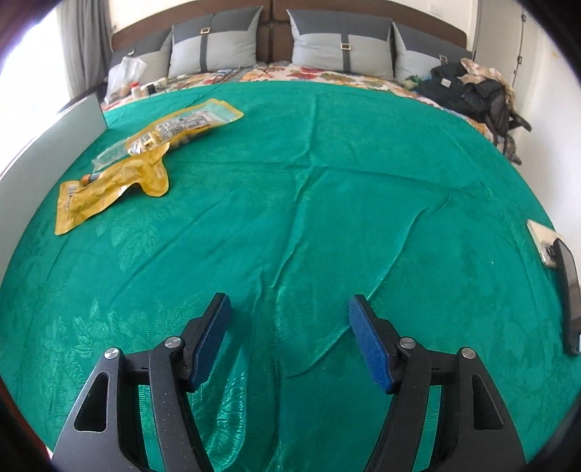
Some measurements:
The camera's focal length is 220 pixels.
I'd like the distance from the camera to the green cloth located at <327, 182>. If it isn't there, say "null".

0.191 m

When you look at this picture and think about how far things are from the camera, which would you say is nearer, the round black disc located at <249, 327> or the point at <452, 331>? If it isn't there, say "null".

null

